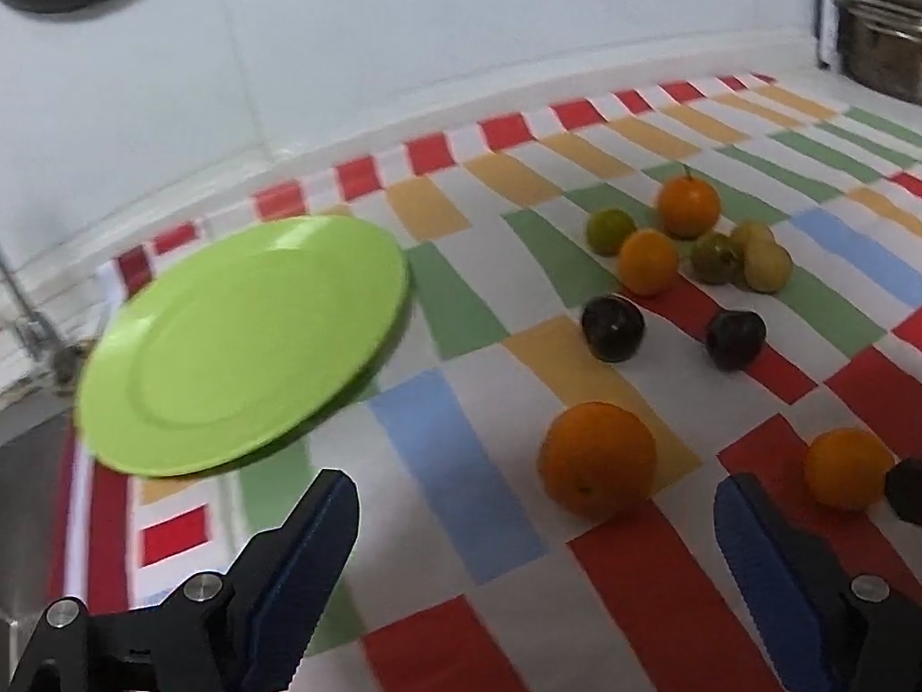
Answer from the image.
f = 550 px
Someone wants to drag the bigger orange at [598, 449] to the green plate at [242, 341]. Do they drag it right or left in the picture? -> Left.
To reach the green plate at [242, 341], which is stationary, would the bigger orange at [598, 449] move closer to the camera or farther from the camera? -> Farther.
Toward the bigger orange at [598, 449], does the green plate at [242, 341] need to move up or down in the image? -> Down.
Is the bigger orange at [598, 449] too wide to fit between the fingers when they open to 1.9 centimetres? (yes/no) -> Yes.
